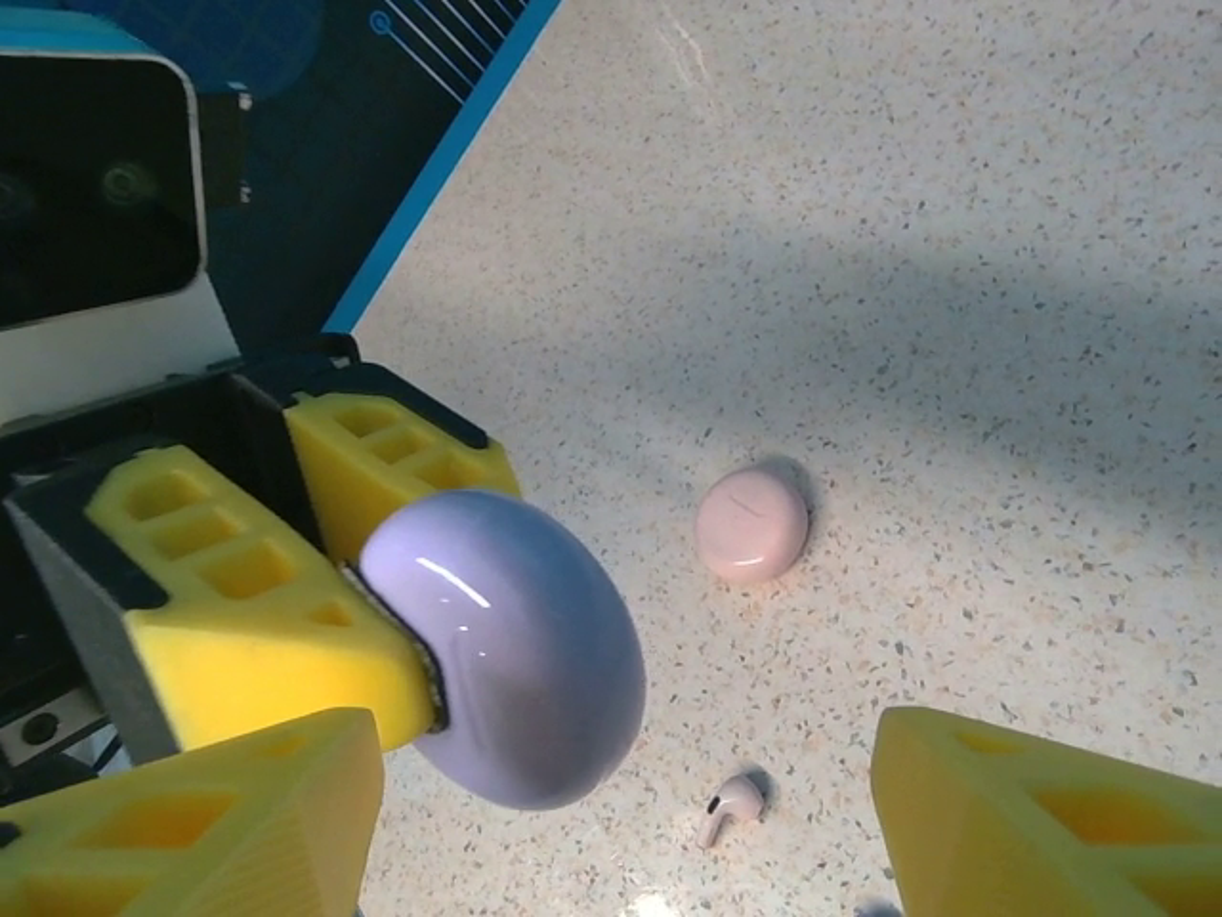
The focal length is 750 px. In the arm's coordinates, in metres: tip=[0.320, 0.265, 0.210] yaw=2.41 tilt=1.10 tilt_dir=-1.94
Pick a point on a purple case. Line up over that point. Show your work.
Purple case: at (516, 640)
Spot straight below the gripper: (984, 836)
Offset right in the picture ≈ -0.007 m
Offset up in the picture ≈ 0.011 m
Picture right, in the arm's axes = (cos(yaw), sin(yaw)) = (cos(2.41), sin(2.41)) = (-0.744, 0.668)
Picture up, in the arm's axes = (-sin(yaw), cos(yaw)) = (-0.668, -0.744)
Move = offset right * picture right + offset up * picture up = -0.007 * (-0.744, 0.668) + 0.011 * (-0.668, -0.744) = (-0.002, -0.013) m
Goal = tip + move = (0.320, 0.265) + (-0.002, -0.013) = (0.318, 0.252) m
Distance to move = sqrt((-0.002)^2 + (-0.013)^2) = 0.013 m
Lined up before moving (within 0.02 m)? 0.013 < 0.02, so yes
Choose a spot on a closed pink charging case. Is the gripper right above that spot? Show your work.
Closed pink charging case: at (755, 518)
Spot straight below the gripper: (984, 836)
Offset right in the picture ≈ -0.056 m
Offset up in the picture ≈ 0.119 m
Picture right, in the arm's axes = (cos(yaw), sin(yaw)) = (cos(2.41), sin(2.41)) = (-0.744, 0.668)
Picture up, in the arm's axes = (-sin(yaw), cos(yaw)) = (-0.668, -0.744)
Move = offset right * picture right + offset up * picture up = -0.056 * (-0.744, 0.668) + 0.119 * (-0.668, -0.744) = (-0.038, -0.126) m
Goal = tip + move = (0.320, 0.265) + (-0.038, -0.126) = (0.282, 0.139) m
Distance to move = sqrt((-0.038)^2 + (-0.126)^2) = 0.132 m
Lined up (within 0.02 m)? 0.132 >= 0.02, so no
